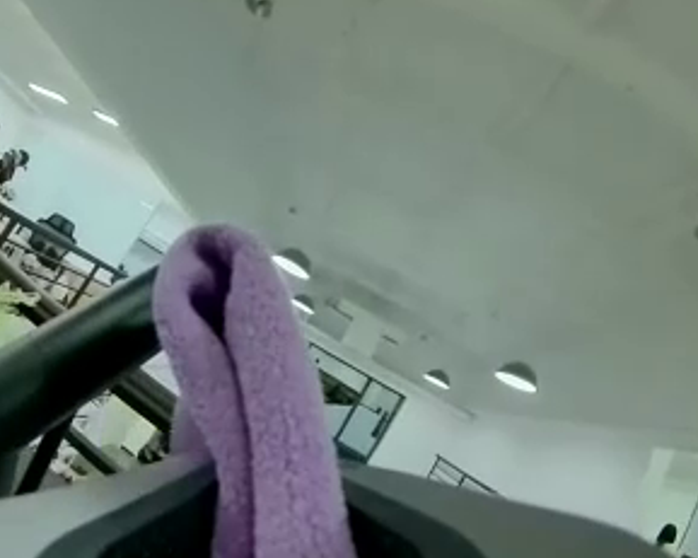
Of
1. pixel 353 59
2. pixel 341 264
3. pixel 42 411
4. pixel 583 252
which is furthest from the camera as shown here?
pixel 341 264

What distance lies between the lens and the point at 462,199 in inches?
141.31

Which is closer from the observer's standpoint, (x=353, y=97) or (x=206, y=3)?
(x=206, y=3)

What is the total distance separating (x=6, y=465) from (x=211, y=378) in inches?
5.33

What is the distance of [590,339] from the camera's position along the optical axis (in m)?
4.259

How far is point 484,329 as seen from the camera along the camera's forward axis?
5326mm

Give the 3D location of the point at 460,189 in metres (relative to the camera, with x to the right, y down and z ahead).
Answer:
(1.081, -0.845, 3.491)

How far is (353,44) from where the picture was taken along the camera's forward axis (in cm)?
258.6

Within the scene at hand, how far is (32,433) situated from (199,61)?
3.500 meters

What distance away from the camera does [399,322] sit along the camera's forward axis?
255.38 inches

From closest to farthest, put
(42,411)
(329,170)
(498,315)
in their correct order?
(42,411), (329,170), (498,315)

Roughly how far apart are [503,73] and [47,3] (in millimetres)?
3175

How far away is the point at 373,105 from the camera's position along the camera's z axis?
10.018ft

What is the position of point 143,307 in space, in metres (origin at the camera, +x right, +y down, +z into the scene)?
(-0.102, 0.015, 0.163)

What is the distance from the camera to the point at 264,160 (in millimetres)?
4129

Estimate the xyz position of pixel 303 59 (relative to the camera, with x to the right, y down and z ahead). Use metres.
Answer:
(-0.330, -1.882, 2.826)

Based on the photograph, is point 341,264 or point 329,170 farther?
point 341,264

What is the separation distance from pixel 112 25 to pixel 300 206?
3156mm

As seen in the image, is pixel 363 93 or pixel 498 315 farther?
pixel 498 315

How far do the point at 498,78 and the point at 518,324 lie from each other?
3.356 metres

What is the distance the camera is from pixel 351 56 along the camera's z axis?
2.685m

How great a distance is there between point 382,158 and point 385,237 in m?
1.334

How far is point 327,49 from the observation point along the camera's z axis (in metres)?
2.681
